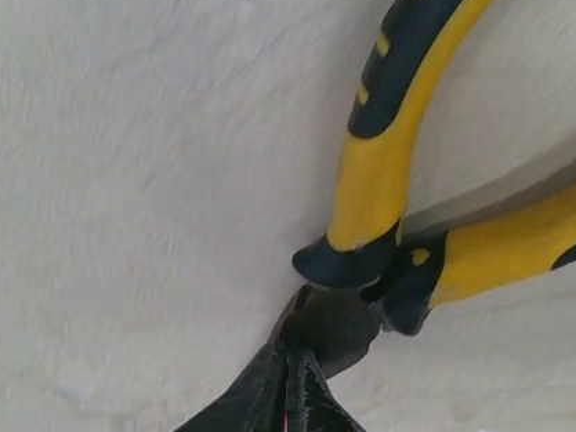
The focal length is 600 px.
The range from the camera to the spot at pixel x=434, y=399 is 16.1 centimetres.
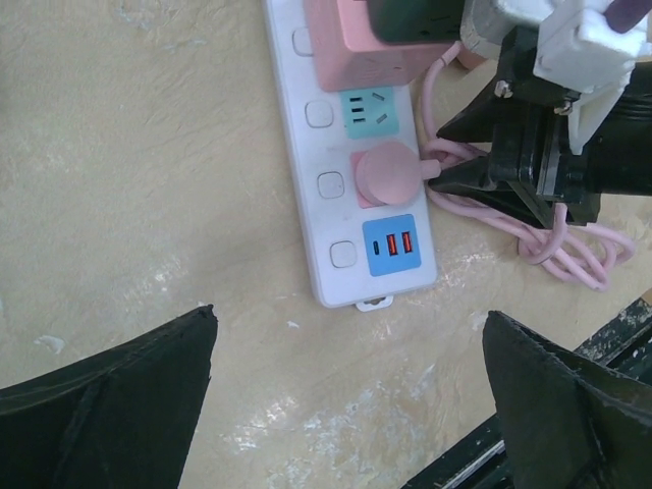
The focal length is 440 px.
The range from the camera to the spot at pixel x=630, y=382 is 8.3 centimetres.
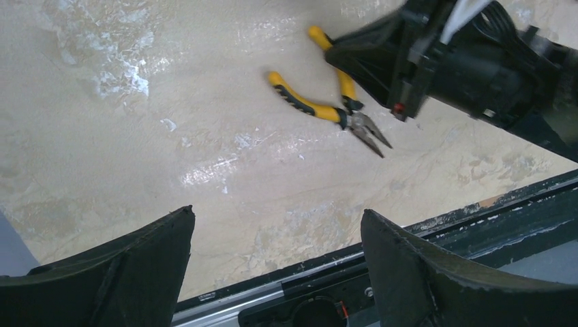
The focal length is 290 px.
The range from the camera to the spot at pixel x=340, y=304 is 41.9 centimetres.
